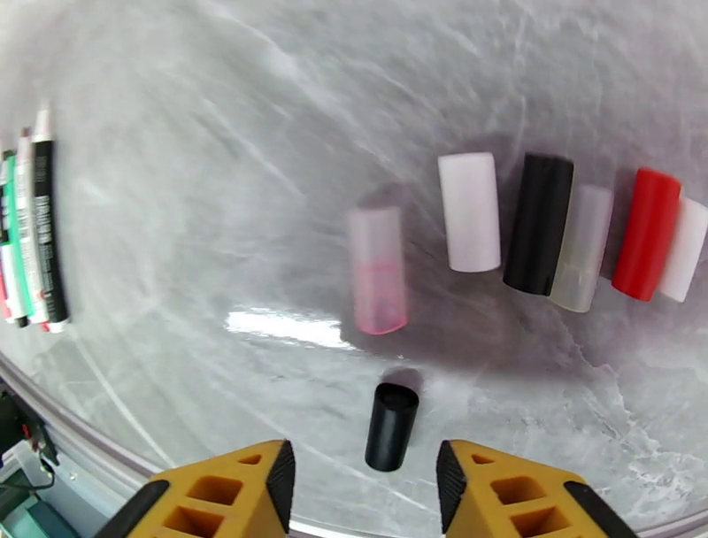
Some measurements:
In a depth map from this camera where larger values mean farther, would the red pen cap at (657, 191) have a smaller value than the black cap at (394, 400)?
yes
If the red pen cap at (657, 191) were nudged slightly to the right in the image, would the gap between it and the black cap at (394, 400) in the photo shrink?
no
Which direction in the picture, left or right, would the red pen cap at (657, 191) travel if it were pushed directly away from the gripper?
right
If depth keying removed only the more distant of the red pen cap at (657, 191) and the black cap at (394, 400), would the black cap at (394, 400) stay in the picture?
no
